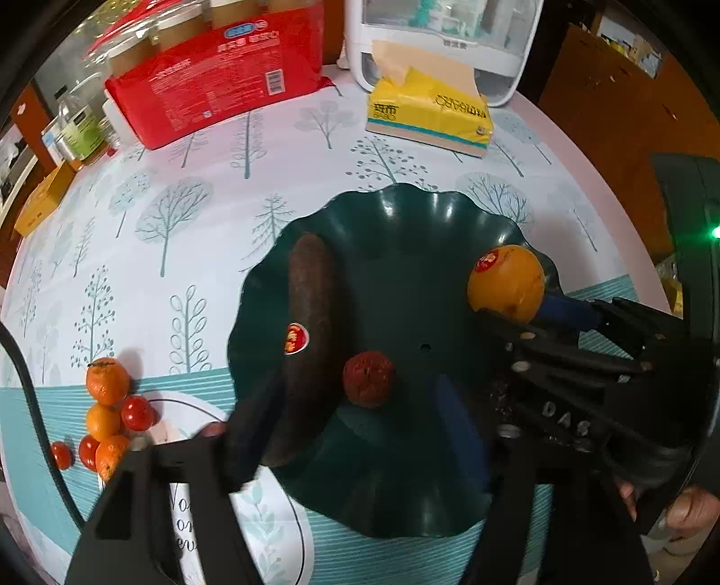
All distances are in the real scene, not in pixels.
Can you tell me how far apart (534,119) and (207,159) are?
497 millimetres

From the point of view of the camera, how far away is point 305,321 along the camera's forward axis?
0.145 metres

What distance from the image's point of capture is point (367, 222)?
0.195 metres

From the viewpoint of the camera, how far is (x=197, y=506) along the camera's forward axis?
0.045 m

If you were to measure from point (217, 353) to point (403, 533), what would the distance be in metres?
0.166

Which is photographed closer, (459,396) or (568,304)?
(459,396)

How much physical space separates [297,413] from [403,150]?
261 millimetres

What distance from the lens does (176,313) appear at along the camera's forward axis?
184mm

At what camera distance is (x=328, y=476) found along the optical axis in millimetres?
133

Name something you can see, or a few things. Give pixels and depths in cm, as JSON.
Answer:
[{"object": "tablecloth", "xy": [180, 225], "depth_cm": 21.5}, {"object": "small red fruit", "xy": [369, 380], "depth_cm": 13.9}, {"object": "brown banana", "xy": [311, 324], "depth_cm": 14.4}]

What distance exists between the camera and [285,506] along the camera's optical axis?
0.451 ft

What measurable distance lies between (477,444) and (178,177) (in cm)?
35.1

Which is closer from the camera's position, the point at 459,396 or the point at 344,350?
the point at 459,396

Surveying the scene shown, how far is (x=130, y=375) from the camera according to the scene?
0.163 m

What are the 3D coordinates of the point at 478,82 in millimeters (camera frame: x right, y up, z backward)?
(177, 328, -279)

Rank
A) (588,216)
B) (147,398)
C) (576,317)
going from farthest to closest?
(588,216) → (147,398) → (576,317)

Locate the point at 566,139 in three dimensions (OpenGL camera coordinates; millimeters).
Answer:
(358, 285, -308)

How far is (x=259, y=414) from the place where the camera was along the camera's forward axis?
0.084 metres
